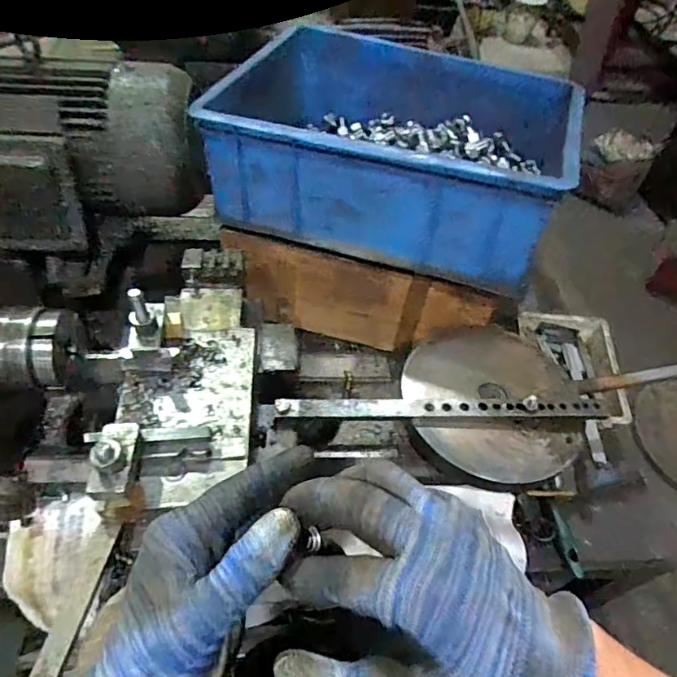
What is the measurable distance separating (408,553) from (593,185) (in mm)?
2339

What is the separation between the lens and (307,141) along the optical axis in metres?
0.53

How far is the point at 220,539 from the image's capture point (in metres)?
0.26

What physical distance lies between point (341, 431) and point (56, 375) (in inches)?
10.99

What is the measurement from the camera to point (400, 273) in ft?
2.09

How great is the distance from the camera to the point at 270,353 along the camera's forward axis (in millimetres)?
567

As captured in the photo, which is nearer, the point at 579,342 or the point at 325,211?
the point at 325,211

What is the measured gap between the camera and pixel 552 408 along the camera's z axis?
1.739 ft

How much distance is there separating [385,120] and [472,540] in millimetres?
668

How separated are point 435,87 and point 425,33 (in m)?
0.25

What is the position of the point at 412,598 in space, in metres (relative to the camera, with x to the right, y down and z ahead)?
(0.028, 0.098, 0.198)

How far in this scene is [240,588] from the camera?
0.735 ft

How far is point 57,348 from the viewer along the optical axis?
1.441 feet

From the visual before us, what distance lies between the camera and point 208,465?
1.391 feet

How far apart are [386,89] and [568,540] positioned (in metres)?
0.64

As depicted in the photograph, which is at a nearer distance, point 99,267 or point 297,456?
point 297,456

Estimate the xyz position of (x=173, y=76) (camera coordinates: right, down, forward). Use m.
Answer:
(-0.205, -0.326, 0.654)

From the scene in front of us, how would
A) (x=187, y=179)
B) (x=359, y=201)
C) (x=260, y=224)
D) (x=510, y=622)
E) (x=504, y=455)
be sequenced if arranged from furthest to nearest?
(x=187, y=179)
(x=260, y=224)
(x=359, y=201)
(x=504, y=455)
(x=510, y=622)

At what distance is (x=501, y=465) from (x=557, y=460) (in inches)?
2.39

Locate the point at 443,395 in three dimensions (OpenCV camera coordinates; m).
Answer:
(0.107, 0.058, 0.533)

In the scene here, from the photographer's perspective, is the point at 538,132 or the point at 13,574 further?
the point at 538,132

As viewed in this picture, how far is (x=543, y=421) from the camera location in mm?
528

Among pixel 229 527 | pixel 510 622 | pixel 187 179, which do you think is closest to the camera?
pixel 510 622
